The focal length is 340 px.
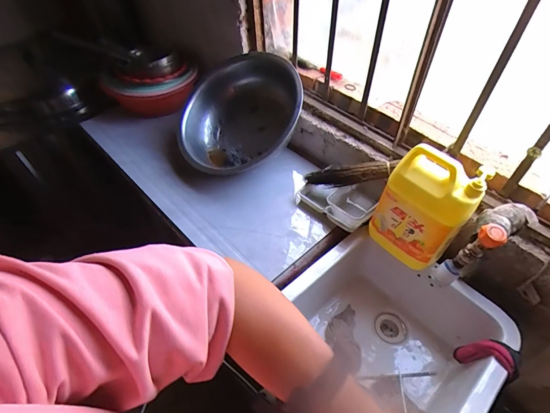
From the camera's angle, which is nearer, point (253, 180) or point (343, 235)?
point (343, 235)

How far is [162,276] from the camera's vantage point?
262 mm

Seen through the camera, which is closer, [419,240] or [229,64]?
[419,240]

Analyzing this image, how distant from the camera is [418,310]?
0.923 metres

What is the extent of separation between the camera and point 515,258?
2.524 ft

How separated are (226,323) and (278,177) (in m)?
0.825

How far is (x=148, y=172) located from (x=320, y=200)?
60.0cm

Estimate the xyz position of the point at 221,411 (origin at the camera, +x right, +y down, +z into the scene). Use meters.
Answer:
(-0.179, 0.682, 1.115)

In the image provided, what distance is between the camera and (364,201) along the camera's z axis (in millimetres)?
1042

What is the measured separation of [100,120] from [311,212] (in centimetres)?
98.1

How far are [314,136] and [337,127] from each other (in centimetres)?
9.2

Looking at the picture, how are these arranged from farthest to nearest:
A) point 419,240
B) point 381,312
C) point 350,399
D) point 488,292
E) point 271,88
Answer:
point 271,88 → point 381,312 → point 488,292 → point 419,240 → point 350,399

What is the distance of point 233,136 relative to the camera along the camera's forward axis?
1.167 m

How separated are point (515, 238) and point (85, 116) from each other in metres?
1.518

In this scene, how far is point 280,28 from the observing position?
3.644 feet

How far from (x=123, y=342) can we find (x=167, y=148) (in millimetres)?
1026

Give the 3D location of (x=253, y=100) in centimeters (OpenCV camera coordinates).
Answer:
(-7.3, -35.4, 111.9)

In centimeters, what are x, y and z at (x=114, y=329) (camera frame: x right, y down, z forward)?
(-10.7, 8.2, 22.5)

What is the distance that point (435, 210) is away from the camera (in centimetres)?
72.0

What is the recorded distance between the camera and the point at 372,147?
946 mm

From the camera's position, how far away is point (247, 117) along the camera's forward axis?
1.145 metres

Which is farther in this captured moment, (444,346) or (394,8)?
(444,346)

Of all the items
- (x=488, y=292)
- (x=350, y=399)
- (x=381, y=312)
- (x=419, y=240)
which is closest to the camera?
(x=350, y=399)
